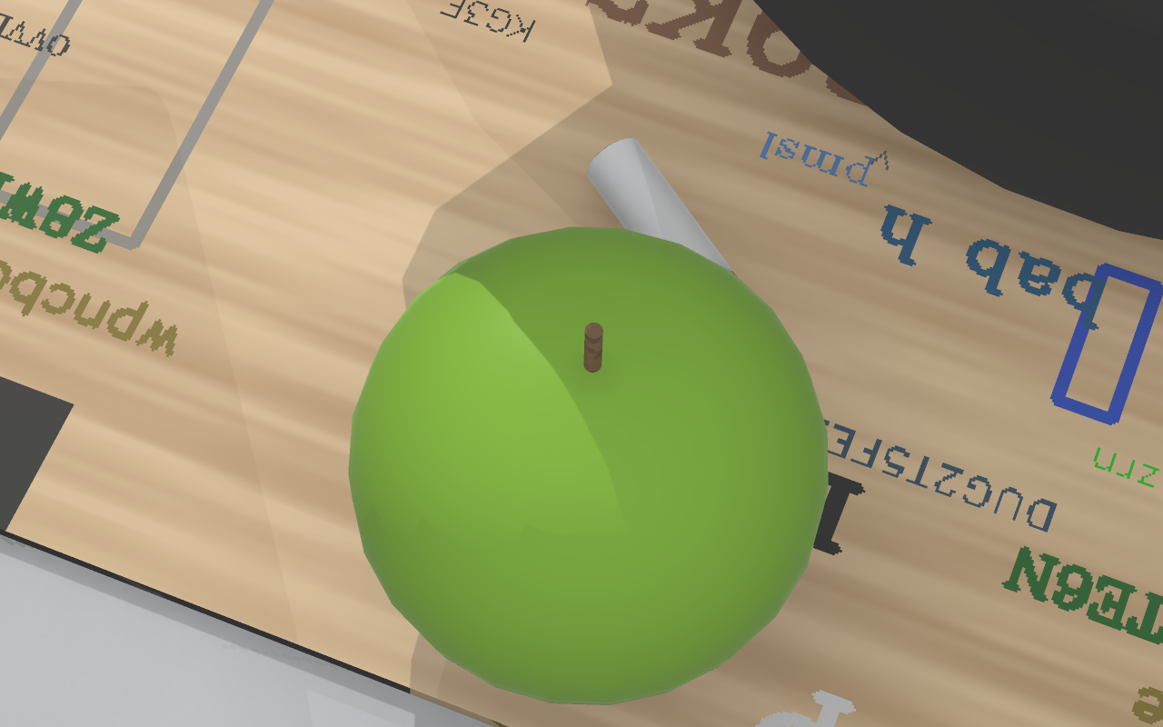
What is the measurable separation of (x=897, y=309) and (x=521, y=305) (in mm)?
96

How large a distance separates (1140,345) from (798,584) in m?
0.073

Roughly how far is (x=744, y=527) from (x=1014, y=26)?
0.134 m

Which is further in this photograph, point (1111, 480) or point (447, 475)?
point (1111, 480)

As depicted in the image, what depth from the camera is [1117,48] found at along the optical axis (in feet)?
1.562

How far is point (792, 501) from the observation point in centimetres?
39.0

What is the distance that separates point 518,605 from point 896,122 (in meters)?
0.124

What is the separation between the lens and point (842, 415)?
45.1 cm

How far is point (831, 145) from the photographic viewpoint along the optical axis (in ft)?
1.557

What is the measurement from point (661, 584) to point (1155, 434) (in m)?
0.111

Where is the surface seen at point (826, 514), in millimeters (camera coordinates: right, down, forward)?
(40, 25, 443)

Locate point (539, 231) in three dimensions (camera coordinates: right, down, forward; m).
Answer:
(-0.007, -0.023, 0.466)

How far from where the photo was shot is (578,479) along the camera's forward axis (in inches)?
14.78

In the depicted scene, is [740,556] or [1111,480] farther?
[1111,480]

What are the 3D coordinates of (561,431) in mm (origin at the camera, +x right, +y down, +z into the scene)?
(-3, 9, 377)

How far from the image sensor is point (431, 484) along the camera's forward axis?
1.255 feet

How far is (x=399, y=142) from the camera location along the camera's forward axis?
1.554 ft

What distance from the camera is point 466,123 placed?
476 mm

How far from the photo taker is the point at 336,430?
0.448 metres

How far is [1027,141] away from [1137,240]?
0.027 meters
